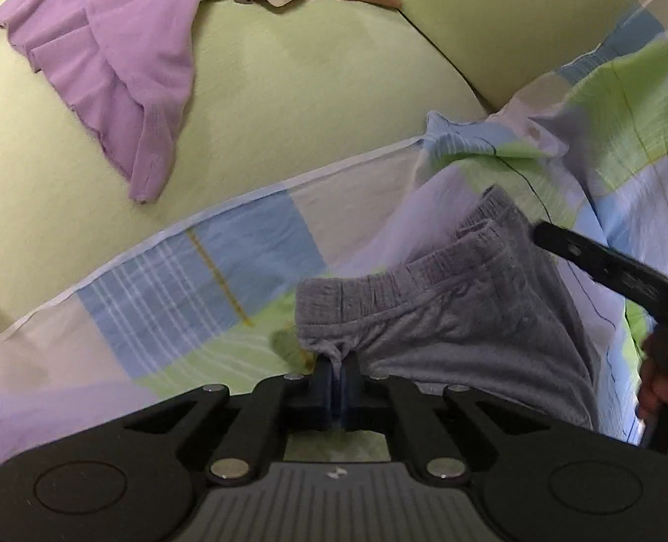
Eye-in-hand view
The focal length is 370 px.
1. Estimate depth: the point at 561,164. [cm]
Measured from the camera, the point at 561,164 is 36 centimetres away.
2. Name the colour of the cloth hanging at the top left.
The cloth at the top left is light purple.
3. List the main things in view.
A sofa, a patterned sheet, a grey garment with an elastic waistband, a purple cloth, parts of a black gripper and part of a hand are in view.
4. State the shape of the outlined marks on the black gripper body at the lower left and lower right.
Oval
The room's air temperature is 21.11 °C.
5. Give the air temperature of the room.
21.11 °C
